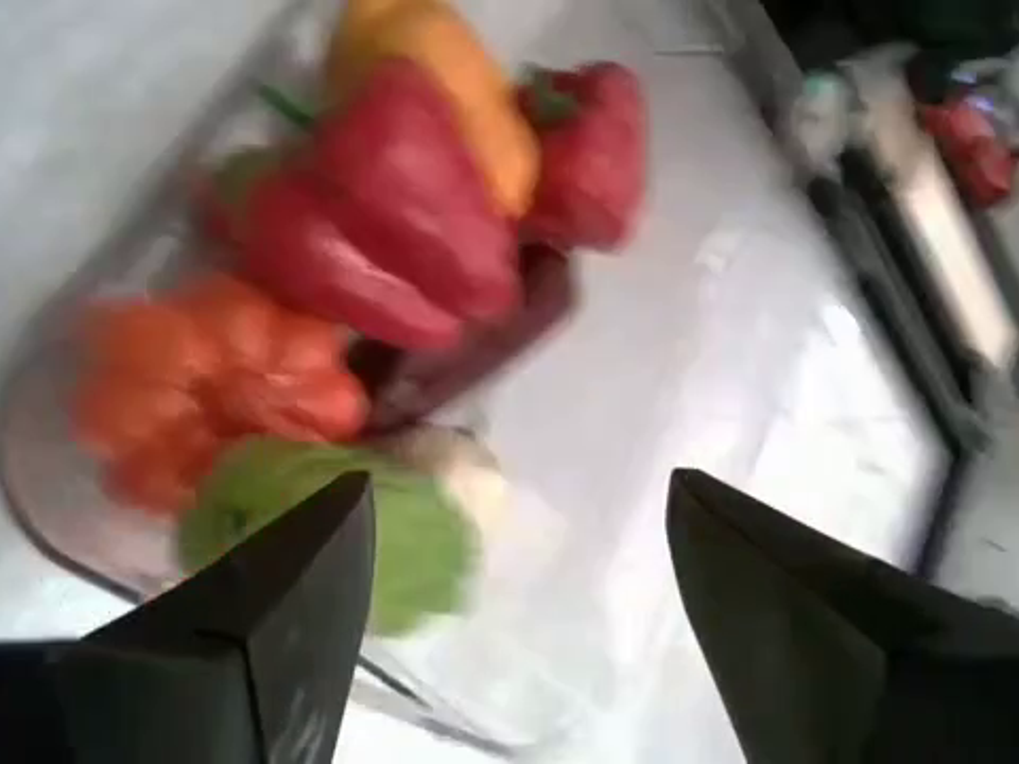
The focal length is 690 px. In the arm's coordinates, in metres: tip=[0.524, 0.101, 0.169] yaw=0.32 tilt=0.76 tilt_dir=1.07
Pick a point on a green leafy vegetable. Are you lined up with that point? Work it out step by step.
Green leafy vegetable: at (268, 476)
Spot straight below the gripper: (215, 488)
Offset right in the image ≈ -0.012 m, after correcting for the viewing angle (in raw pixels, the point is right of the landing spot)
Offset up in the image ≈ 0.004 m
Image right, in the arm's axes = (cos(yaw), sin(yaw)) = (cos(0.32), sin(0.32)) = (0.949, 0.315)
Image up, in the arm's axes = (-sin(yaw), cos(yaw)) = (-0.315, 0.949)
Move = offset right × image right + offset up × image up = -0.012 × (0.949, 0.315) + 0.004 × (-0.315, 0.949) = (-0.013, 0.000) m
Target = tip + move = (0.524, 0.101) + (-0.013, 0.000) = (0.511, 0.101) m
Distance to move = √((-0.013)² + 0.000²) = 0.013 m
Lined up (within 0.02 m)? 0.013 < 0.02, so yes
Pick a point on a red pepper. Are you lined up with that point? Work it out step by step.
Red pepper: at (584, 102)
Spot straight below the gripper: (215, 488)
Offset right in the image ≈ 0.124 m
Offset up in the image ≈ 0.158 m
Image right, in the arm's axes = (cos(yaw), sin(yaw)) = (cos(0.32), sin(0.32)) = (0.949, 0.315)
Image up, in the arm's axes = (-sin(yaw), cos(yaw)) = (-0.315, 0.949)
Move = offset right × image right + offset up × image up = 0.124 × (0.949, 0.315) + 0.158 × (-0.315, 0.949) = (0.068, 0.189) m
Target = tip + move = (0.524, 0.101) + (0.068, 0.189) = (0.592, 0.290) m
Distance to move = √(0.068² + 0.189²) = 0.201 m
Lined up (within 0.02 m)? 0.201 ≥ 0.02, so no
